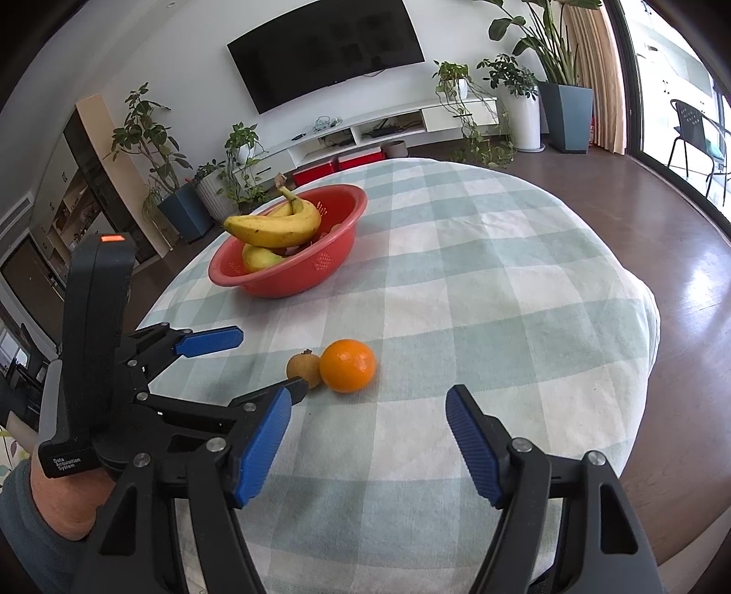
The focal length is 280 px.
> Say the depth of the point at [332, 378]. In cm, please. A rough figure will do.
In this image, the depth of the point at [332, 378] is roughly 18 centimetres.
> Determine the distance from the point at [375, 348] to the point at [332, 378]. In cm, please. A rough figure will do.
Taking depth into account, the point at [375, 348] and the point at [332, 378] are 5 centimetres apart.
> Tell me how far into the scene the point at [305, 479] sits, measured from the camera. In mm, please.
The point at [305, 479] is at a depth of 154 millimetres.
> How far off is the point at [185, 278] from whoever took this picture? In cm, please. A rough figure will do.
Measured from the camera, the point at [185, 278] is 44 centimetres away.
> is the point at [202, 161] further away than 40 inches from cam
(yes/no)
Yes.
